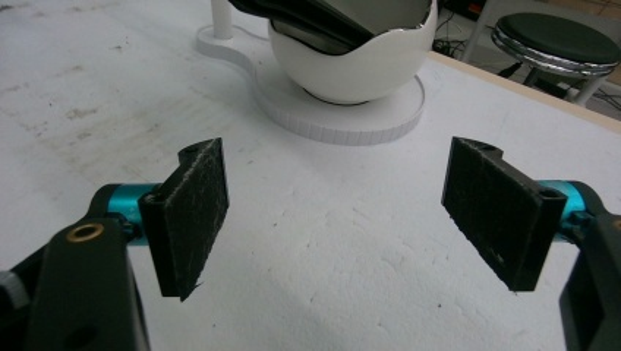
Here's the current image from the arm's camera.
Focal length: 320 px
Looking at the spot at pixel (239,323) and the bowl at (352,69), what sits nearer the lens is the spot at pixel (239,323).
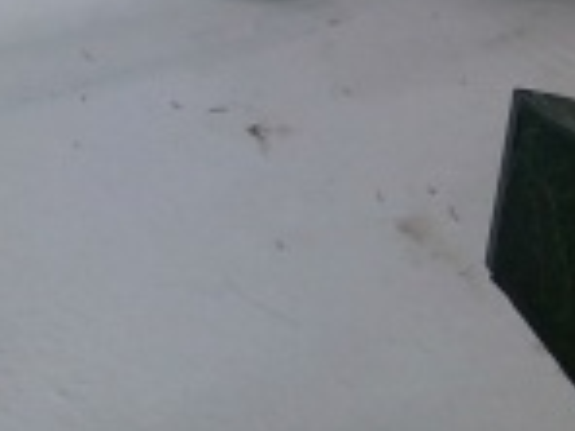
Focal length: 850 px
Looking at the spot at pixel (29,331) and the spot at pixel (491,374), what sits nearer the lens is the spot at pixel (29,331).
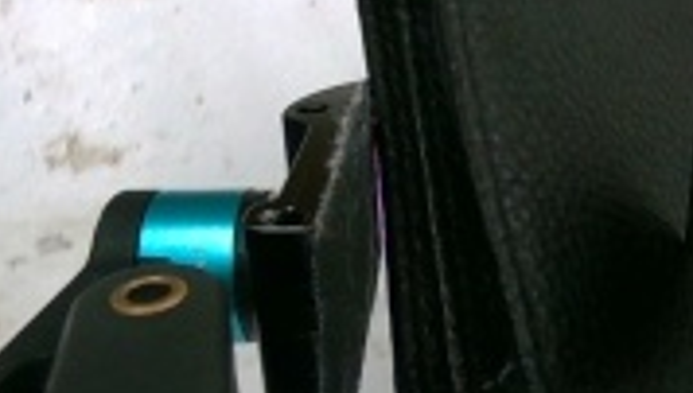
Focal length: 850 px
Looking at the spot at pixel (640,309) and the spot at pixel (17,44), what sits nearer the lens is the spot at pixel (640,309).
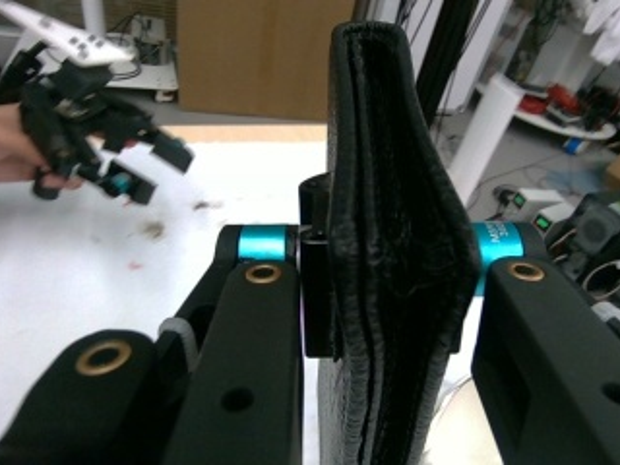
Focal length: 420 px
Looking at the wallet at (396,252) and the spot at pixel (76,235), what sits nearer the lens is the wallet at (396,252).
